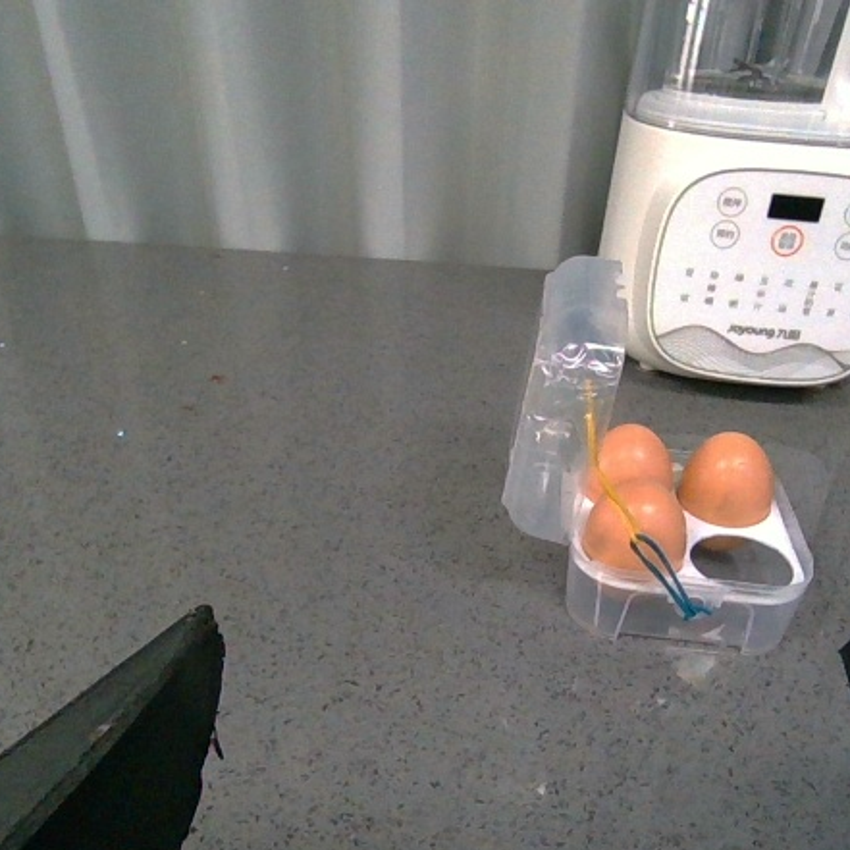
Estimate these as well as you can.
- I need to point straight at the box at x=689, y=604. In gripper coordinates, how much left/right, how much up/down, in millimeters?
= right 80 and down 129
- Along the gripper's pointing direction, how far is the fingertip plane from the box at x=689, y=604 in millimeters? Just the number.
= 162
